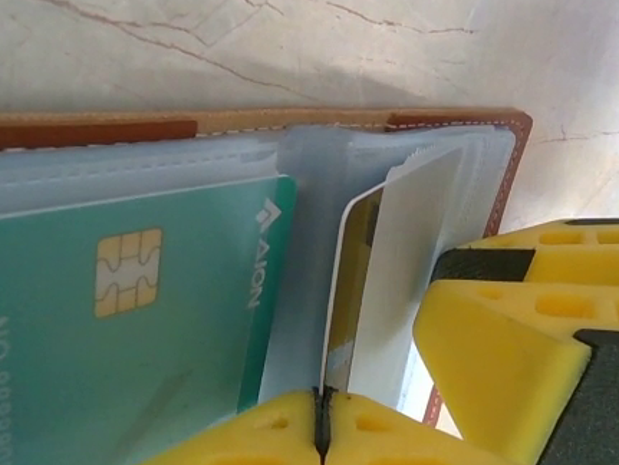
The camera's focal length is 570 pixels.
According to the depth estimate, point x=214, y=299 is 84 mm from the camera.
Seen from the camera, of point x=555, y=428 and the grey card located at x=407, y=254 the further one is the grey card located at x=407, y=254.
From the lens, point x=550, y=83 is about 148 mm away.
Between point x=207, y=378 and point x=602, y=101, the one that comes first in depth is point x=207, y=378.
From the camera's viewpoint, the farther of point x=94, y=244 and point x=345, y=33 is point x=345, y=33.
